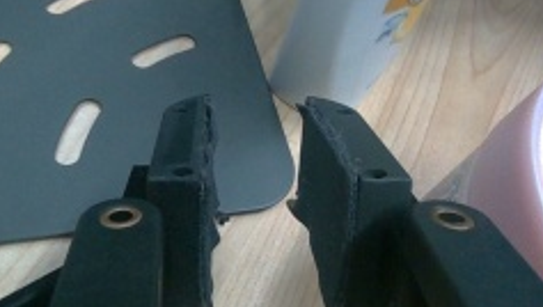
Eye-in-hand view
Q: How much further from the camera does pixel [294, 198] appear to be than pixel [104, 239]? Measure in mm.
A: 97 millimetres
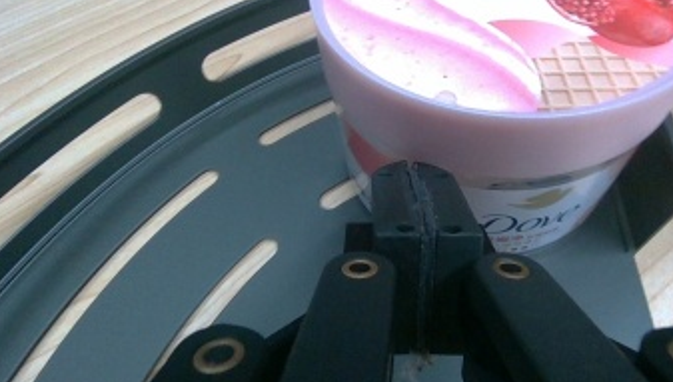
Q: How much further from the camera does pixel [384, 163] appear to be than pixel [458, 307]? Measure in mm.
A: 31 millimetres
